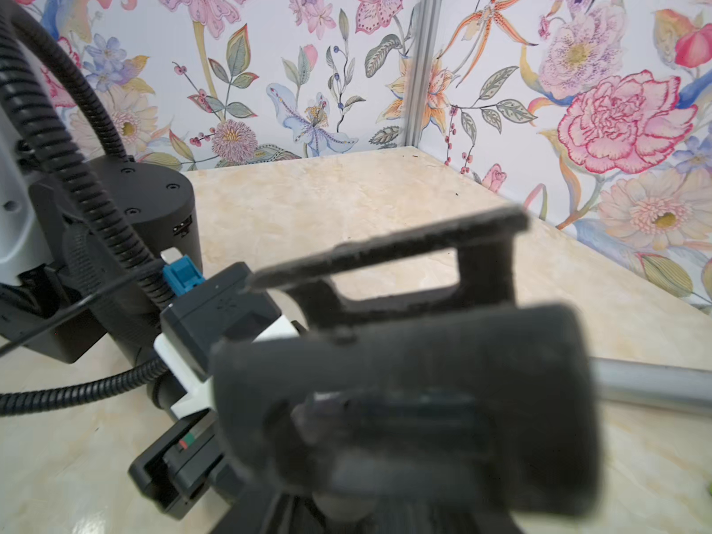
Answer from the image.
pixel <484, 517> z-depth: 5.8cm
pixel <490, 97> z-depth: 57.9cm
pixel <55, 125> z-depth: 10.2cm
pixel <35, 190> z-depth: 14.2cm
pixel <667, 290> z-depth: 41.2cm
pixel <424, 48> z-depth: 67.0cm
